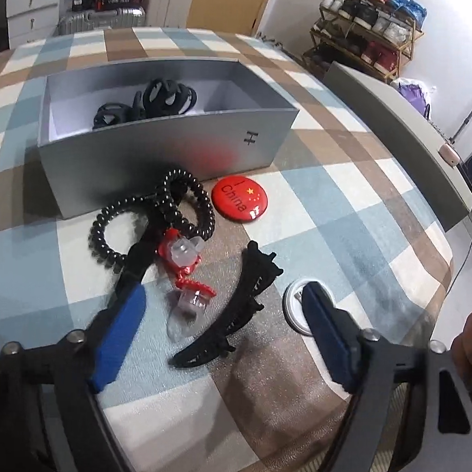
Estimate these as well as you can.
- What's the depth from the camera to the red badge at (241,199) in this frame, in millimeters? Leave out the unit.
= 186
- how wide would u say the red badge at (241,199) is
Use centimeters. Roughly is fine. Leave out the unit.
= 4
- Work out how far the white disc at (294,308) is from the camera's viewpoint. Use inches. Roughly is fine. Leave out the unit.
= 6
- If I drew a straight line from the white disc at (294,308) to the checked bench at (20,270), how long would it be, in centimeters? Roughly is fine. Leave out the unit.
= 18
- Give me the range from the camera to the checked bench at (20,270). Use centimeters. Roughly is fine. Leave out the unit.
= 12
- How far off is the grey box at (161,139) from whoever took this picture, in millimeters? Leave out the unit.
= 137
